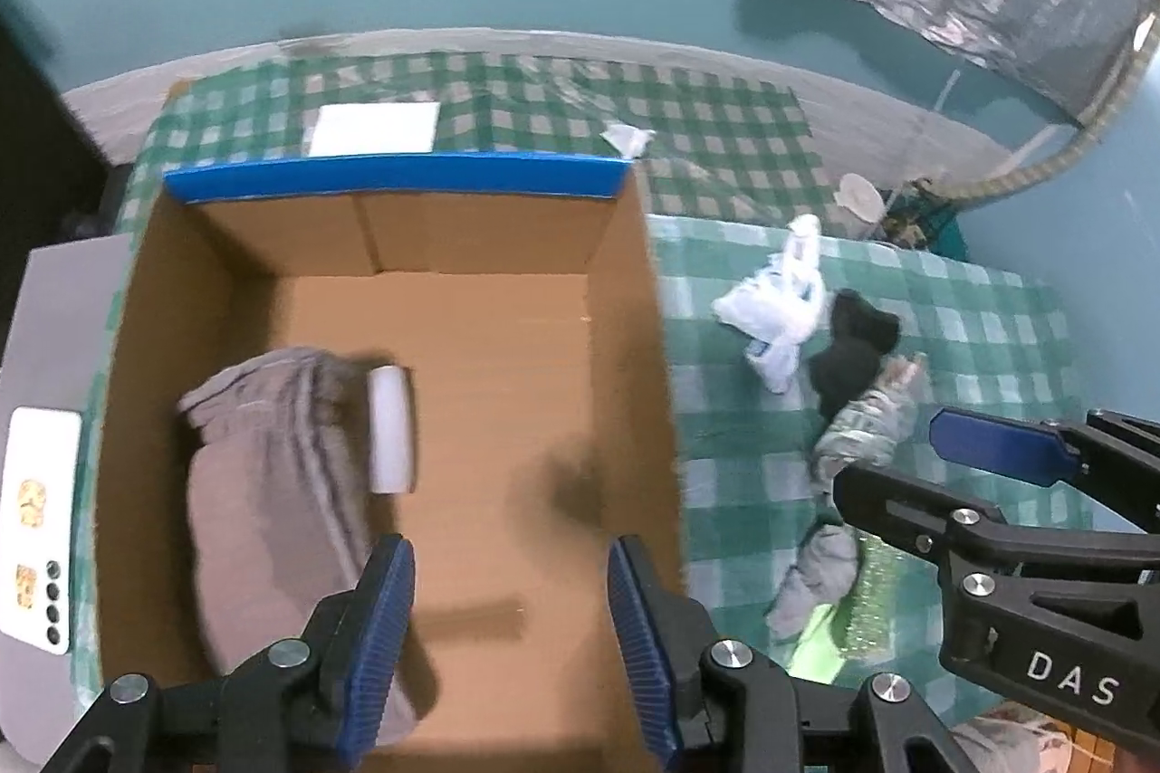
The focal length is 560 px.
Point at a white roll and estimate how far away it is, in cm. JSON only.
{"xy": [391, 428], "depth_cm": 28.6}
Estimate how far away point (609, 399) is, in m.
0.276
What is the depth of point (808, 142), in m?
0.780
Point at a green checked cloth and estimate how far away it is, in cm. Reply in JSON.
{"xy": [974, 343], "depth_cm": 35.0}
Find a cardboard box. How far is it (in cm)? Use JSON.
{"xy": [502, 277], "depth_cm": 32.8}
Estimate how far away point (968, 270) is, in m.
0.369
